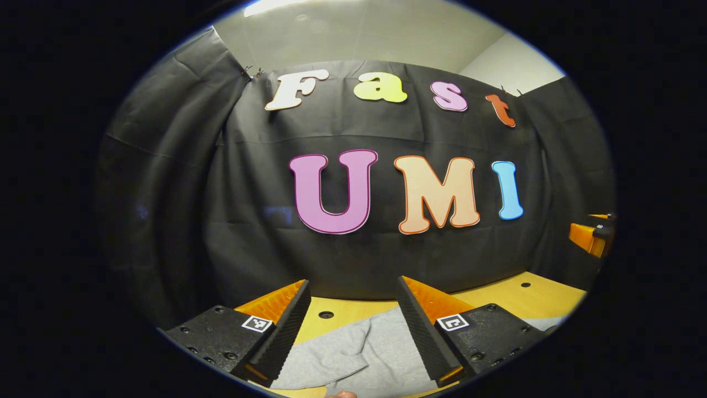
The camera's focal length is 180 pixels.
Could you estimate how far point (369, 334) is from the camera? Approx. 36.4 centimetres
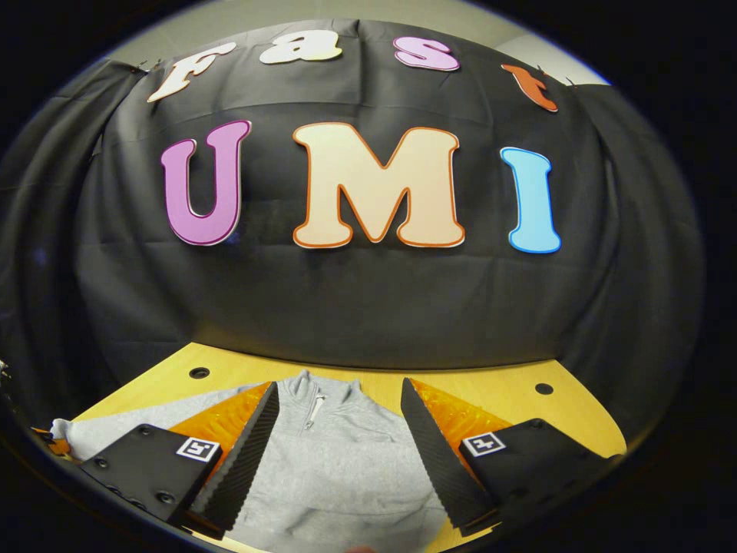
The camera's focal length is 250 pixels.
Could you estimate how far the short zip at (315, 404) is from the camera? Approx. 41.5 centimetres
